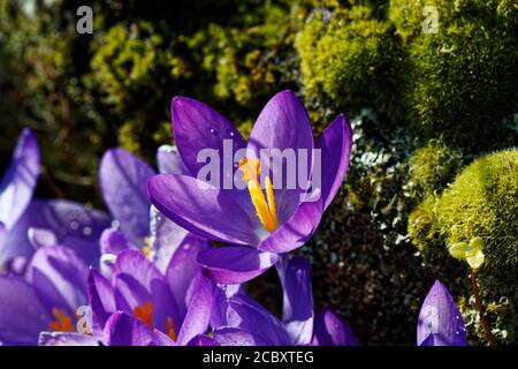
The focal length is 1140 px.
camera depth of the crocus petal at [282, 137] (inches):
13
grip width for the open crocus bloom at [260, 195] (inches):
2
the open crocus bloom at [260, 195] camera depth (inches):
13
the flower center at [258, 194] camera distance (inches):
13
